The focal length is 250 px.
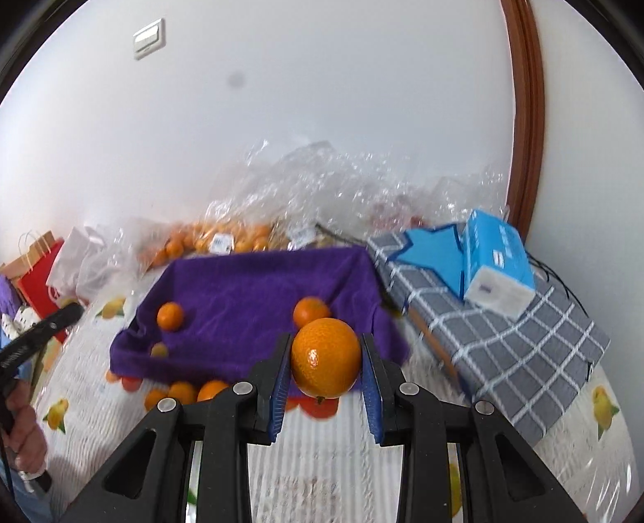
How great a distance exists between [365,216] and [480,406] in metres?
0.398

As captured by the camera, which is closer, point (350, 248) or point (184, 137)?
point (350, 248)

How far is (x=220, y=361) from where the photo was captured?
0.257 meters

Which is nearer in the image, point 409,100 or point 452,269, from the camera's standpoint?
point 452,269

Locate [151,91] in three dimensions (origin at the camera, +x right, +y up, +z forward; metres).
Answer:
(-0.374, 0.381, 0.366)

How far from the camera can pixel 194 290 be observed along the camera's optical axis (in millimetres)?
368

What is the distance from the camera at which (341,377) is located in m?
0.091

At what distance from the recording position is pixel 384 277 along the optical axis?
322 mm

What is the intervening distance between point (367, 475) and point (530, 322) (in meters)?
0.264

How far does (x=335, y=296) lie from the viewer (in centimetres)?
32.8

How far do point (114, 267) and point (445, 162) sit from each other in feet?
2.218

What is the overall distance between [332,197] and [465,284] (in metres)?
0.277

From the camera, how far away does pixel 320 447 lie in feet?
0.581

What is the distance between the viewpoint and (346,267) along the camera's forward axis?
0.350 meters

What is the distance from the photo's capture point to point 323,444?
0.588 feet

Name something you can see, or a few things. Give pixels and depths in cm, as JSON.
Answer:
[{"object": "pale cloth", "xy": [330, 457], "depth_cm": 16.8}, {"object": "grey checked cloth", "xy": [527, 350], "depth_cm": 20.4}, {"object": "tissue pack", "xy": [497, 263], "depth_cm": 23.7}, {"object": "glossy orange", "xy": [325, 362], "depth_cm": 9.0}, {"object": "purple towel", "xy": [255, 296], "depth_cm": 34.6}]

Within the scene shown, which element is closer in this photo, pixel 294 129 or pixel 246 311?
pixel 246 311

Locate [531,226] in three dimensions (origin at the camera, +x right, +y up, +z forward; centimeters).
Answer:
(49.1, 9.1, 44.2)
